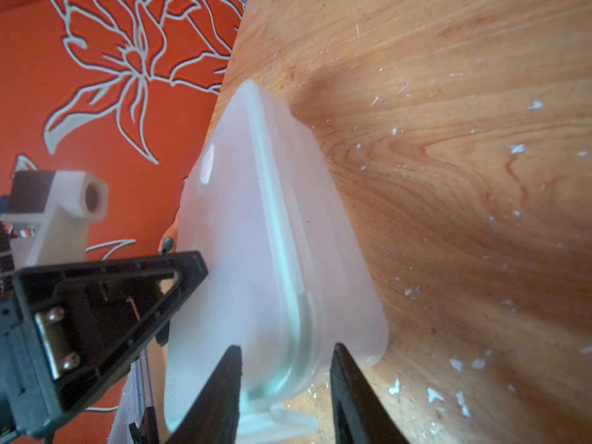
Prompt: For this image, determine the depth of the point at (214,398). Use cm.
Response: 6.9

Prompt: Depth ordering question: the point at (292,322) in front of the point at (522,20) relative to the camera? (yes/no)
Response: Yes

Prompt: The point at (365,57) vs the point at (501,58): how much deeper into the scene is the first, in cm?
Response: 7.4

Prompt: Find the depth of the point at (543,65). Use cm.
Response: 11.0

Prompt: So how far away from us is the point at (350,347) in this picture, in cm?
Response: 12.1

